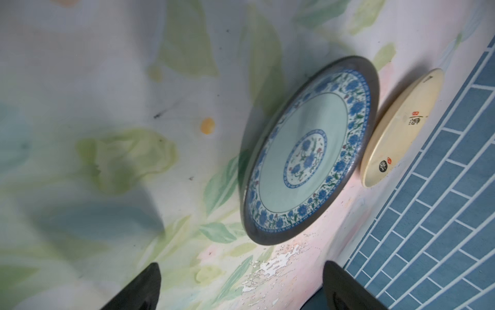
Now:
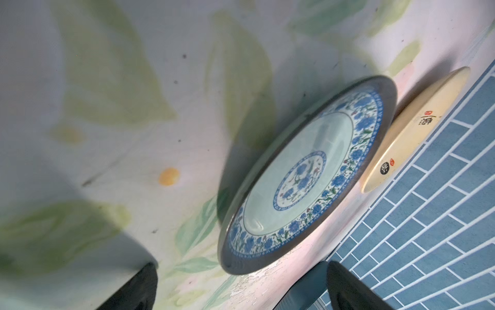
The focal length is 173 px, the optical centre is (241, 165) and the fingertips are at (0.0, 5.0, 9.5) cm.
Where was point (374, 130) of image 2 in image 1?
[366, 114]
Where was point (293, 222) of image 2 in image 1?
[301, 205]
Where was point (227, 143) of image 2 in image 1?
[249, 105]
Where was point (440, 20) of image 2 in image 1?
[408, 29]
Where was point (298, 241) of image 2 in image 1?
[306, 226]
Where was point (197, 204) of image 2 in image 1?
[223, 159]
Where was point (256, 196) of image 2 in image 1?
[269, 164]
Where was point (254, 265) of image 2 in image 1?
[269, 238]
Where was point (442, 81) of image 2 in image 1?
[419, 79]
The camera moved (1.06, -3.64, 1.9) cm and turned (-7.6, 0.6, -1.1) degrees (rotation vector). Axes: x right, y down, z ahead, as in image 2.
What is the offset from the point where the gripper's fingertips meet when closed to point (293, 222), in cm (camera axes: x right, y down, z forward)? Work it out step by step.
Same point in image 1: (301, 205)
Lens distortion: small
Corrected for the turn = (301, 205) rotated by (7.6, -0.6, 1.1) degrees = (297, 182)
Disparity in y = 182 - 222 = -40 px
Pixels from centre = 182 - 165 = 17 px
Depth = (focal length × move down - pixels from centre × move ahead) / disparity = (173 × (-3.64) - 17 × 1.9) / (-40) = (-629.72 - 32.3) / (-40) = -662.02 / (-40) = 16.6 cm
Right of the camera ≈ 5.0 cm
Down from the camera ≈ 5.0 cm
Offset = (right, down, depth) - fingertips = (5.0, 5.0, 16.6) - (0.0, 5.0, 9.5) = (5.0, 0.0, 7.1) cm
If I closed now, would that point be between the fingertips? no
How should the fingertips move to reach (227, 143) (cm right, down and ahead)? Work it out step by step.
Same point in image 1: (249, 105)
Lens distortion: small
Corrected for the turn = (249, 105) rotated by (7.6, -0.6, 1.1) degrees = (249, 78)
Disparity in y = 78 - 143 = -65 px
Pixels from centre = 78 - 165 = -87 px
Depth = (focal length × move down - pixels from centre × move ahead) / disparity = (173 × (-3.64) - (-87) × 1.9) / (-65) = (-629.72 - (-165.3)) / (-65) = -464.42 / (-65) = 7.1 cm
Right of the camera = (x - centre x) × depth / focal length = (227 - 241) × 7.1 / 173 = -0.6 cm
Down from the camera = (y - centre y) × depth / focal length = (143 - 165) × 7.1 / 173 = -0.9 cm
Offset = (right, down, depth) - fingertips = (-0.6, -0.9, 7.1) - (0.0, 5.0, 9.5) = (-0.6, -5.9, -2.4) cm
If I closed now, would that point be between the fingertips? no
